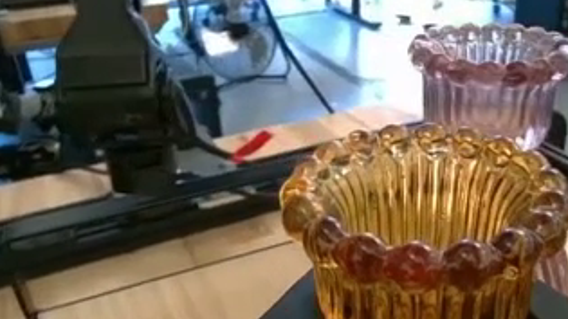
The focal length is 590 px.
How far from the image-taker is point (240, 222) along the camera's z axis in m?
0.524

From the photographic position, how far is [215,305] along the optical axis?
42.5cm

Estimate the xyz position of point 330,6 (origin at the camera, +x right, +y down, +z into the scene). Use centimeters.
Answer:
(39.9, -124.8, 487.6)

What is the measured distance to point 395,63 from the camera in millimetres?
3591

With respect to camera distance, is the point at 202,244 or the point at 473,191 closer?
the point at 473,191

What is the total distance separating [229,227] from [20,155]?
1693mm

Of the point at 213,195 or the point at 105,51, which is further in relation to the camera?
the point at 213,195

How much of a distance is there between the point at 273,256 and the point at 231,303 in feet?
0.201

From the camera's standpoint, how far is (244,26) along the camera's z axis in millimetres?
3510

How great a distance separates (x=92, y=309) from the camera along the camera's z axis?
0.436 meters

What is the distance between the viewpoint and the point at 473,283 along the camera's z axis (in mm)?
67

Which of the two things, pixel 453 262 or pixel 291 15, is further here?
pixel 291 15

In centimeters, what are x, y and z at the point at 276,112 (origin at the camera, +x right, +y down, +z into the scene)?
(-2.5, -23.1, 299.2)

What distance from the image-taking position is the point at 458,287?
0.221 feet

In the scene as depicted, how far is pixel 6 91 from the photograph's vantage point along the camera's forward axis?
2.114 metres

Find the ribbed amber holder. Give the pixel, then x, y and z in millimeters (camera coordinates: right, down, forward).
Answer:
[424,289], at (17, 16, 68)

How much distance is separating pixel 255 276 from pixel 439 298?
391 millimetres
